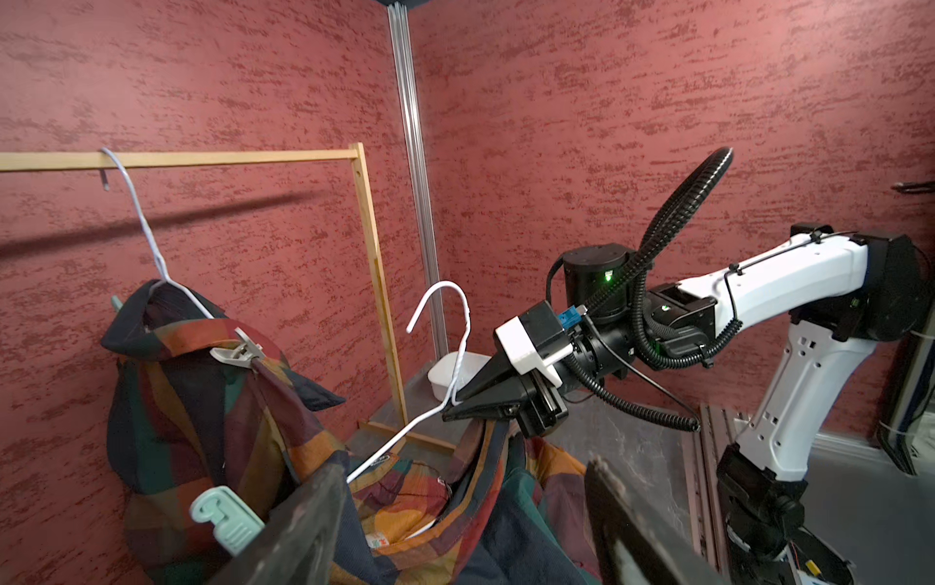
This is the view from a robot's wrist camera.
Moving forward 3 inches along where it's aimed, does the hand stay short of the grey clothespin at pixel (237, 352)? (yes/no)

Yes

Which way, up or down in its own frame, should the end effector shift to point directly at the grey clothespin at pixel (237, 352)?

Down

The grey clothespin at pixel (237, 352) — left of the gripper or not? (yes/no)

Yes

